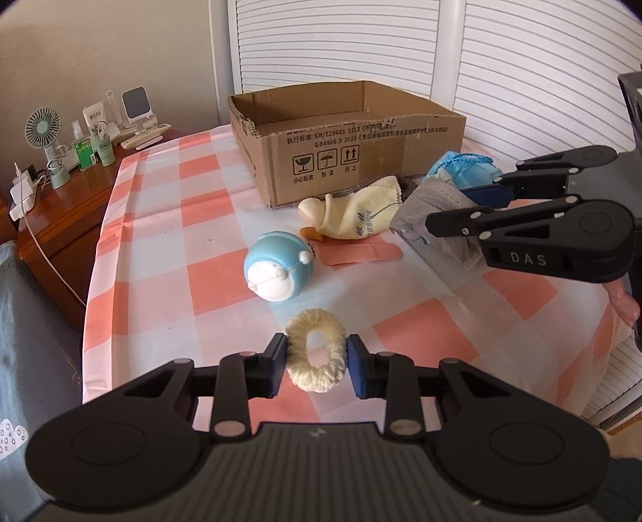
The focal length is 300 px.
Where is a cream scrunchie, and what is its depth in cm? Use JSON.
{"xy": [311, 378], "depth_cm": 13.9}
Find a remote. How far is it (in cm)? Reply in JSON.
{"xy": [137, 140], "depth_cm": 58.1}
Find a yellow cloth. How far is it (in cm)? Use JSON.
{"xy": [360, 214], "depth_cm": 25.9}
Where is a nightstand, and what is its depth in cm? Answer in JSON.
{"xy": [65, 218], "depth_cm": 41.8}
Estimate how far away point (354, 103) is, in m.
0.485
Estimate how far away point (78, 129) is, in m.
0.485
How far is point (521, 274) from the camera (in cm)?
22.3
